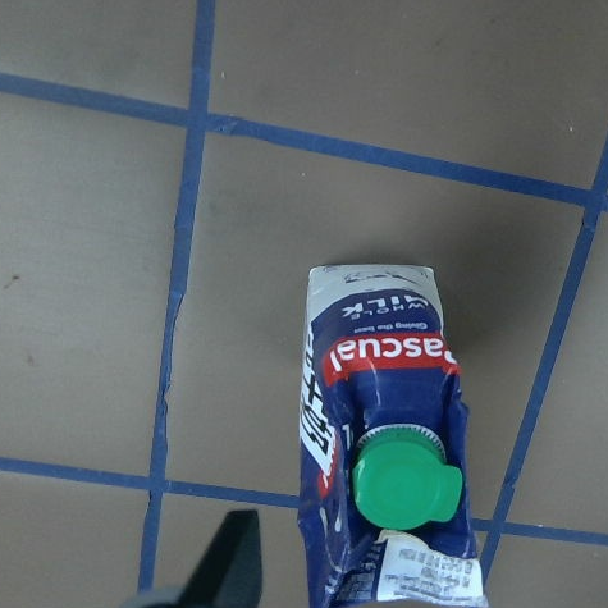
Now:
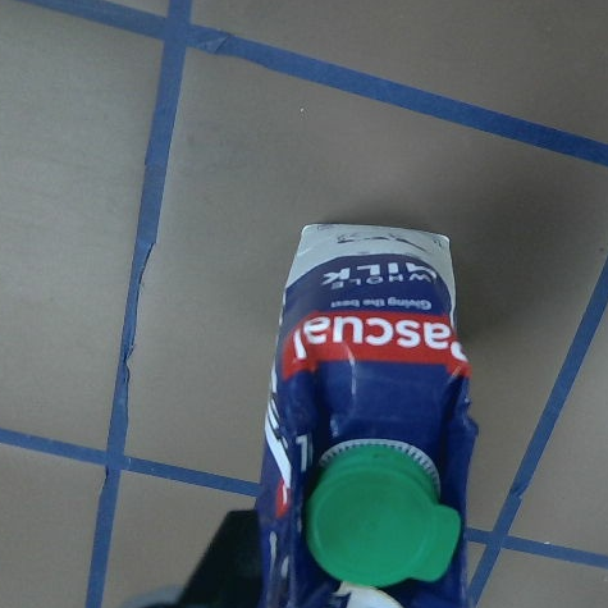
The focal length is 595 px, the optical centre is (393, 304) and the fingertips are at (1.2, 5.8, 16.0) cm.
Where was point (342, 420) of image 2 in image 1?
[371, 413]
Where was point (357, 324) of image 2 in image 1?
[375, 343]
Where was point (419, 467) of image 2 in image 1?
[430, 441]
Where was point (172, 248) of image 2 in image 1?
[200, 296]
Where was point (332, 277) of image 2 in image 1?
[349, 310]
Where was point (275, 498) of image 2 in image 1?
[318, 484]
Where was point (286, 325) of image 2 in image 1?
[318, 350]
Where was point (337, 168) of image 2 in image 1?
[335, 219]
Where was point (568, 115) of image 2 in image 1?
[523, 163]
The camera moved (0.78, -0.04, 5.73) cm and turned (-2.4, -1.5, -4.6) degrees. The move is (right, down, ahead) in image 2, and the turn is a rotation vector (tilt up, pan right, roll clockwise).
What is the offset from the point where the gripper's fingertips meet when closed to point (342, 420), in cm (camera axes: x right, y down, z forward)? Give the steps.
In image 1: (371, 413)
Lens distortion: small
With the camera's turn undone = (371, 413) rotated by (2.4, 1.5, 4.6) degrees = (379, 386)
Parallax in x = 379 − 342 = 37 px
Pixels from centre = 379 − 393 = -14 px
Depth = (focal length × move right − pixels from centre × move ahead) / parallax = (595 × 0.78 − (-14) × 5.73) / 37 = (464.1 − (-80.22)) / 37 = 544.32 / 37 = 14.7 cm
Right of the camera = (x − centre x) × depth / focal length = (342 − 393) × 14.7 / 595 = -1.3 cm
Down from the camera = (y − centre y) × depth / focal length = (420 − 304) × 14.7 / 595 = 2.9 cm
Offset = (right, down, depth) − fingertips = (-1.3, 2.9, 14.7) − (1.2, 5.8, 16.0) = (-2.5, -2.9, -1.3) cm
Between the fingers? no
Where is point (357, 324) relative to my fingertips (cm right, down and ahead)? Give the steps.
In image 1: (375, 343)
Lens distortion: small
With the camera's turn undone = (375, 343) rotated by (2.4, 1.5, 4.6) degrees = (389, 317)
Parallax in x = 389 − 357 = 32 px
Pixels from centre = 389 − 393 = -4 px
Depth = (focal length × move right − pixels from centre × move ahead) / parallax = (595 × 0.78 − (-4) × 5.73) / 32 = (464.1 − (-22.92)) / 32 = 487.02 / 32 = 15.2 cm
Right of the camera = (x − centre x) × depth / focal length = (357 − 393) × 15.2 / 595 = -0.9 cm
Down from the camera = (y − centre y) × depth / focal length = (324 − 304) × 15.2 / 595 = 0.5 cm
Offset = (right, down, depth) − fingertips = (-0.9, 0.5, 15.2) − (1.2, 5.8, 16.0) = (-2.1, -5.3, -0.8) cm
Between the fingers? no
